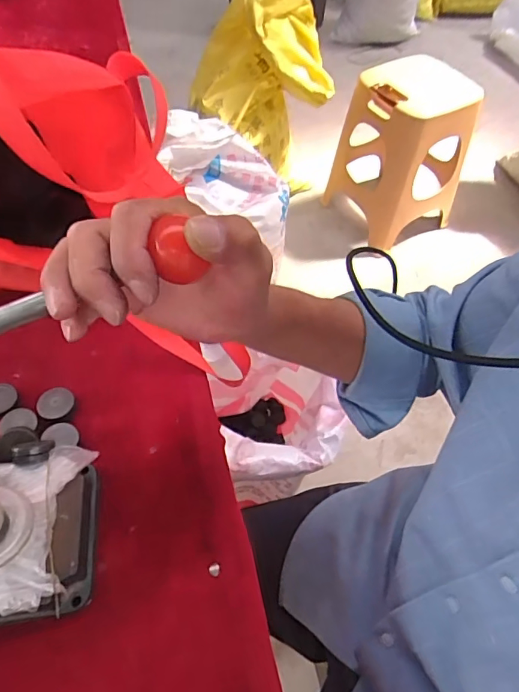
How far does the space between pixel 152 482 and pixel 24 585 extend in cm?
12.1

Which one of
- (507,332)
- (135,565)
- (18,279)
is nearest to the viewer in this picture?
(507,332)

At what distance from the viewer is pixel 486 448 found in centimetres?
32.1

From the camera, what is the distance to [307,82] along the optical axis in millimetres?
1383

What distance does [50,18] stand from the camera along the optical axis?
1015 millimetres

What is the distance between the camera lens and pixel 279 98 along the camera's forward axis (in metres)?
1.499

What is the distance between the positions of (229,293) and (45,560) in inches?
9.68

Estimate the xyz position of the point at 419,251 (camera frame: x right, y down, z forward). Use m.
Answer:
(0.542, -0.319, 1.578)

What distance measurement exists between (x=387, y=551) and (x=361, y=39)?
2.665 m

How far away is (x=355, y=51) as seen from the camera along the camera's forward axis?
2.427 meters

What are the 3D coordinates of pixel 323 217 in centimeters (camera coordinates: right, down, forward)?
(23.4, -46.5, 169.8)

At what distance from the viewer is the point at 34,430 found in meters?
0.419

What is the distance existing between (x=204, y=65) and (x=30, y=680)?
4.914 feet

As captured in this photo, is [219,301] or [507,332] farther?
[507,332]

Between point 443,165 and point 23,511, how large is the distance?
1542mm

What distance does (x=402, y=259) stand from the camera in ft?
5.114

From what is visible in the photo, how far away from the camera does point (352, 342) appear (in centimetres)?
37.6

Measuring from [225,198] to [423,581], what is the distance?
94.5cm

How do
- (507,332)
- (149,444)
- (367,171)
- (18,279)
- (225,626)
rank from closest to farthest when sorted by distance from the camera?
(507,332) → (225,626) → (149,444) → (18,279) → (367,171)

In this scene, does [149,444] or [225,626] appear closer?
[225,626]

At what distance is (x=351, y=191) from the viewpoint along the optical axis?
174.8 centimetres

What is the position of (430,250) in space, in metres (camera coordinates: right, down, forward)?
(0.580, -0.322, 1.583)

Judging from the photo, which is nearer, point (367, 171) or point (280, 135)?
point (280, 135)
